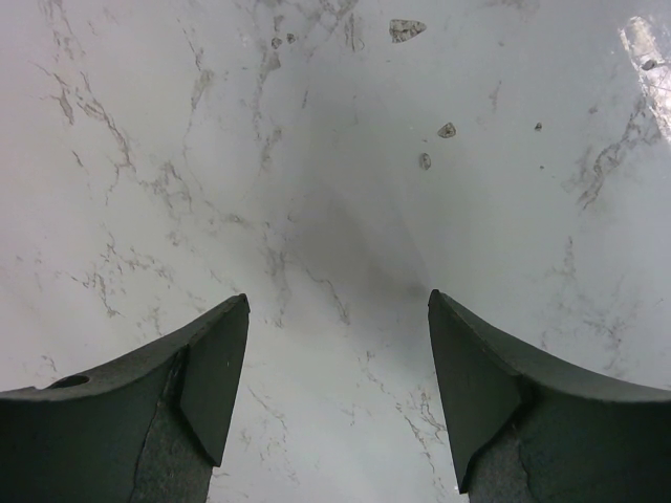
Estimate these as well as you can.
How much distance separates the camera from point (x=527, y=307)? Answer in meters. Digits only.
0.147
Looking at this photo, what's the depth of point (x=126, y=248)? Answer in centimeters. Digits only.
19.0
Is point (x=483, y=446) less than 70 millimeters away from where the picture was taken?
No.
